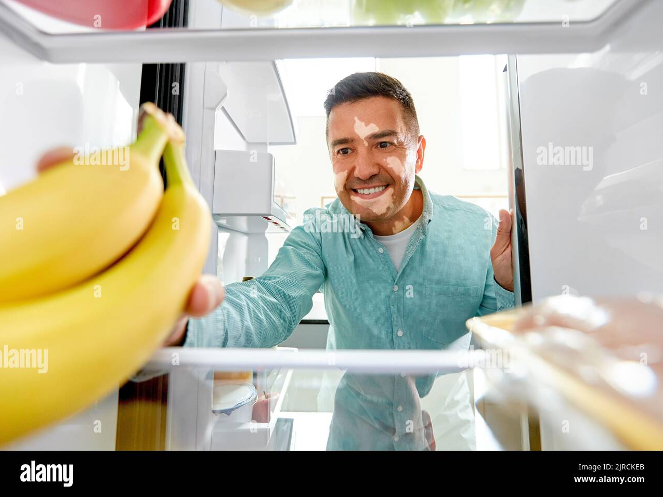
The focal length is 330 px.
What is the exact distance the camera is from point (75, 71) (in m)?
0.37

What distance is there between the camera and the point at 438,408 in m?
0.36

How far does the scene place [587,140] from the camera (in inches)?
14.1

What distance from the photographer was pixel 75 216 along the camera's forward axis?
0.82 feet

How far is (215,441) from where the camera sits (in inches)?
15.1

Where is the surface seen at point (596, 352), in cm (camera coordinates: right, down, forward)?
(23, 9, 28)

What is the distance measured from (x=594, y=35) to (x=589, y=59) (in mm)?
36

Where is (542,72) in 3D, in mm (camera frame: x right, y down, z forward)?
(233, -196, 363)

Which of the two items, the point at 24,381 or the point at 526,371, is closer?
the point at 24,381

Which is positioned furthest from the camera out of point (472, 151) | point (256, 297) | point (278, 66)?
point (472, 151)

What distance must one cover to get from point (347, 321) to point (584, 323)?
1.17ft

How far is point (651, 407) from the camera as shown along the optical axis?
229 millimetres

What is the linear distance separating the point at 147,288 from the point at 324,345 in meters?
1.56

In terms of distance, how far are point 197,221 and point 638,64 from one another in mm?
461

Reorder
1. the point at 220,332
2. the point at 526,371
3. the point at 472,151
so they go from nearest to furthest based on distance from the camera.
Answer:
the point at 526,371 < the point at 220,332 < the point at 472,151

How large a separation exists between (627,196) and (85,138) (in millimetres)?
598

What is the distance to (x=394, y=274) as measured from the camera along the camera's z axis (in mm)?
586

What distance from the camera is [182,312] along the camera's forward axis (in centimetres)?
27

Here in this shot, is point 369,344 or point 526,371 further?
point 369,344

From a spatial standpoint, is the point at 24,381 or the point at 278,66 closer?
the point at 24,381

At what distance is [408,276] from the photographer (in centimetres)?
57

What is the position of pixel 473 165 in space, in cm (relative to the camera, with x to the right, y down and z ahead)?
(84, -49, 193)

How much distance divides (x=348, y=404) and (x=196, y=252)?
244mm
